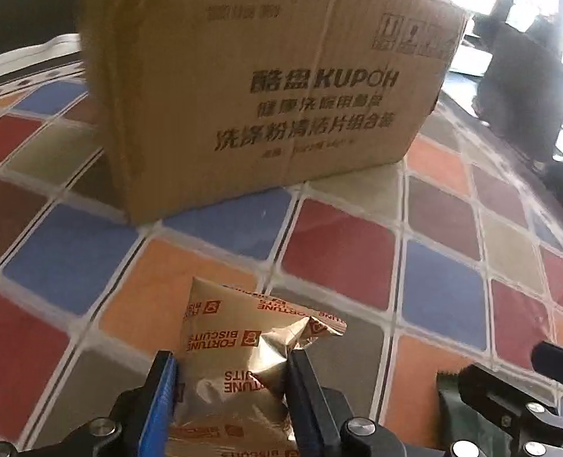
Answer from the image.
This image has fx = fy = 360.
The straight-line distance between the brown cardboard box near column 264, row 84 and the gold fortune-biscuit packet near column 240, row 369 is 13 cm.
Of the gold fortune-biscuit packet near column 240, row 369 and point column 299, row 82, the lower depth value goes to the gold fortune-biscuit packet near column 240, row 369.
The distance between the lens and point column 359, row 336 is 18 cm.
In camera coordinates, the brown cardboard box near column 264, row 84 has a depth of 17 cm.
In this image, point column 445, row 307 is behind point column 326, row 435 by roughly 13 cm.
Point column 263, row 356 lies at roughly 11 cm from the camera.
Point column 352, row 113 is at a depth of 21 cm.
